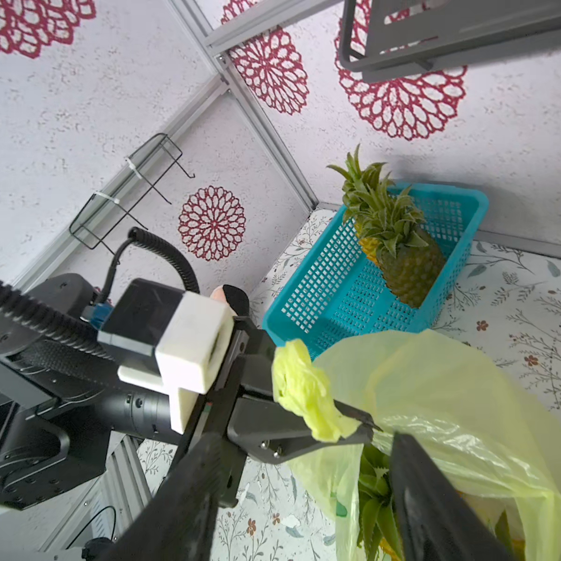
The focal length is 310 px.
1. If something struck the pineapple located at (408, 258) on its left as seen in the photo, would the pineapple located at (408, 258) move toward the edge or the middle of the frame?
The edge.
2. Relative to the yellow-green plastic bag located at (530, 464), is the camera's pointing error a rightward one?
No.
3. After exchanging the two side halves of this picture, would the left half contain the pineapple located at (408, 258)?
Yes.
